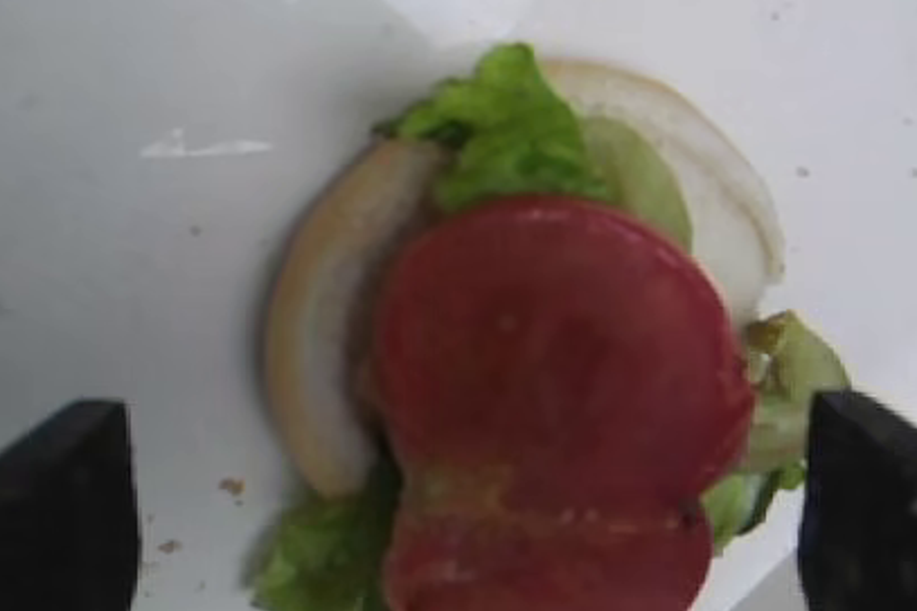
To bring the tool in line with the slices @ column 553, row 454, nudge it right.
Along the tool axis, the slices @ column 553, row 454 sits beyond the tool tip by 3 cm.
